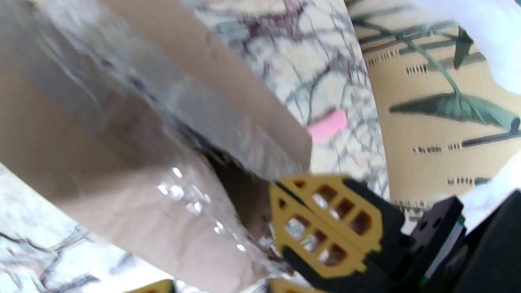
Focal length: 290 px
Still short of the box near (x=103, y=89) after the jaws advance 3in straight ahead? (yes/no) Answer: no
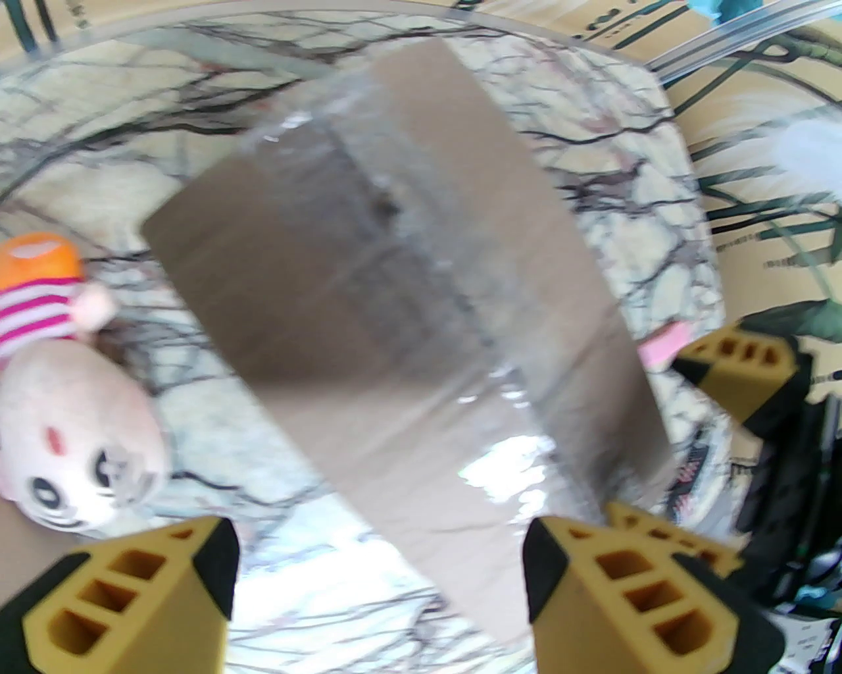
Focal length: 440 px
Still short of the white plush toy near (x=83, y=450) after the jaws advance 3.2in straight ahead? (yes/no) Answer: no
